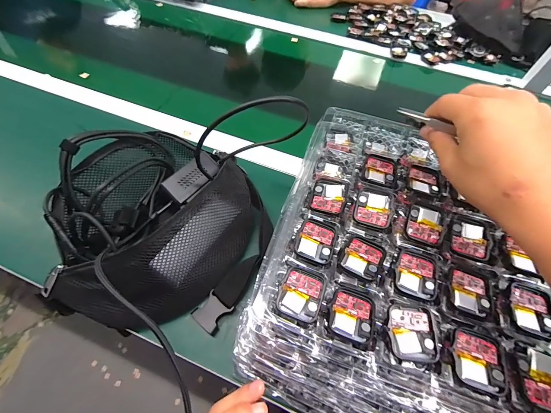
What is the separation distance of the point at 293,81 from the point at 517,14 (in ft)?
2.392

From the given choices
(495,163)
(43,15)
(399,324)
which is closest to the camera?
(495,163)

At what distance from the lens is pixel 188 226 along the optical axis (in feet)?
0.971

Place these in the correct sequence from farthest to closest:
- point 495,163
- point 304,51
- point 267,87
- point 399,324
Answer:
point 267,87
point 304,51
point 399,324
point 495,163

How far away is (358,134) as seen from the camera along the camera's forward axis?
357 millimetres

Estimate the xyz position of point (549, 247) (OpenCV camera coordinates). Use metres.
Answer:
(0.186, 0.028, 0.183)

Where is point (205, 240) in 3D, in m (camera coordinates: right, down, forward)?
(-0.083, 0.040, 0.318)

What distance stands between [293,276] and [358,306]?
63 millimetres

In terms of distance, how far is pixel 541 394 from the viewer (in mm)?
200

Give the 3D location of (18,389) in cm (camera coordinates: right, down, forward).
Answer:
(-79.7, 56.7, 83.1)

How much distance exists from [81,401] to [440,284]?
1.086 metres

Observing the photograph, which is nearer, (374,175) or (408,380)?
(408,380)

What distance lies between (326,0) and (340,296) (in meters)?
0.866

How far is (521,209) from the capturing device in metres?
0.193

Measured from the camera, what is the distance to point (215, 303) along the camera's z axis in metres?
0.339

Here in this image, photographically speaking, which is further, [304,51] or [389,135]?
[304,51]

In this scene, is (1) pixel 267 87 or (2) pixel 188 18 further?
(1) pixel 267 87

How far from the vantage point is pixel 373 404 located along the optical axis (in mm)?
237

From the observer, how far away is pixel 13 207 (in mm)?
833

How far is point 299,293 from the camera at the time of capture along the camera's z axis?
0.237 meters

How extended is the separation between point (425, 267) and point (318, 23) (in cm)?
76.0

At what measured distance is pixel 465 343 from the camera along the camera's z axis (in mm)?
220

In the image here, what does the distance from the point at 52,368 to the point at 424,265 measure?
3.780 feet
